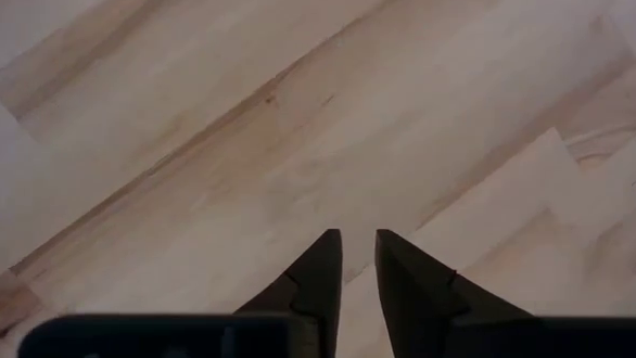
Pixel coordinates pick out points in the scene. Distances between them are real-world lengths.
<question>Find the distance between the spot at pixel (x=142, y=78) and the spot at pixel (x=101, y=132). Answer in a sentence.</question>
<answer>The vector from the spot at pixel (x=142, y=78) to the spot at pixel (x=101, y=132) has a length of 0.041m.</answer>
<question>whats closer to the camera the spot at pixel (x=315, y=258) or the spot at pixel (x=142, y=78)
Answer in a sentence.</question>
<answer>Between the spot at pixel (x=315, y=258) and the spot at pixel (x=142, y=78), the one that comes first in depth is the spot at pixel (x=315, y=258).</answer>
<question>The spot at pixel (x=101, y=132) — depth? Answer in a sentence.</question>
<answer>The spot at pixel (x=101, y=132) is at a depth of 0.215m.</answer>
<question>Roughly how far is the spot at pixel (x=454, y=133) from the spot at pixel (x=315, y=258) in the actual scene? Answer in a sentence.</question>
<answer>The distance from the spot at pixel (x=454, y=133) to the spot at pixel (x=315, y=258) is 0.190m.</answer>
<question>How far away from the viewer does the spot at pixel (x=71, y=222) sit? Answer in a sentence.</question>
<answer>The camera is separated from the spot at pixel (x=71, y=222) by 0.218m.</answer>
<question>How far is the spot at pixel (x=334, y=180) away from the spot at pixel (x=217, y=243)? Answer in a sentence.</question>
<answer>A string stretched from the spot at pixel (x=334, y=180) to the spot at pixel (x=217, y=243) would measure 0.086m.</answer>
